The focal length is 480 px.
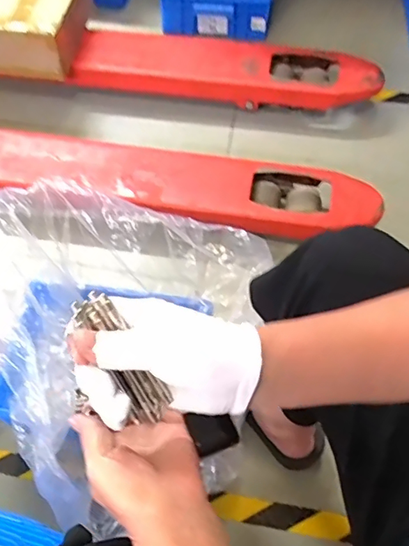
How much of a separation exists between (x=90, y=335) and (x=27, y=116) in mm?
1166

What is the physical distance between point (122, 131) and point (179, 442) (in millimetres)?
1032

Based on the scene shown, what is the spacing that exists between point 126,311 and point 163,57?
1022 millimetres

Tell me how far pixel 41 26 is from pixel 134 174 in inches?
15.29

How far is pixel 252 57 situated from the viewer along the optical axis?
121.8 cm

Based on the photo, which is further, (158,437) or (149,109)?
(149,109)

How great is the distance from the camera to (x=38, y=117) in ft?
4.27

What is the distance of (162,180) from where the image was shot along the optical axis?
1044mm

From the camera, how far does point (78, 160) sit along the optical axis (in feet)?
3.49

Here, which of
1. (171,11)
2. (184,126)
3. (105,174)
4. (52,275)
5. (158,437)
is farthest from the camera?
(171,11)

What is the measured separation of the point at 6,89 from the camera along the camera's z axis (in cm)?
129.2

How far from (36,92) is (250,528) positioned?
3.808 ft

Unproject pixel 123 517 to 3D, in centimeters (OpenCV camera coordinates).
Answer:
(-5.5, 16.8, 30.7)

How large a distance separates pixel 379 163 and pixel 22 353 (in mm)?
1031

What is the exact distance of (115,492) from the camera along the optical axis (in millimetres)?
313

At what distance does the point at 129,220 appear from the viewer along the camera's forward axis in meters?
0.78

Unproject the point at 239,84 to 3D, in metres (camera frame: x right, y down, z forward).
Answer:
(0.079, -0.433, 1.209)

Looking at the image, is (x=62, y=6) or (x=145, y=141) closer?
(x=62, y=6)

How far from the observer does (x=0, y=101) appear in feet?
4.27

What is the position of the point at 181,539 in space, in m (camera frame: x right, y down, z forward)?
(-0.015, 0.176, 0.295)

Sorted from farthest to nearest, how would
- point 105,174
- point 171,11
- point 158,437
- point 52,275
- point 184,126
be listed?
point 171,11
point 184,126
point 105,174
point 52,275
point 158,437

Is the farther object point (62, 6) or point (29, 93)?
point (29, 93)

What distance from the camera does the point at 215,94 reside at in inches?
48.79
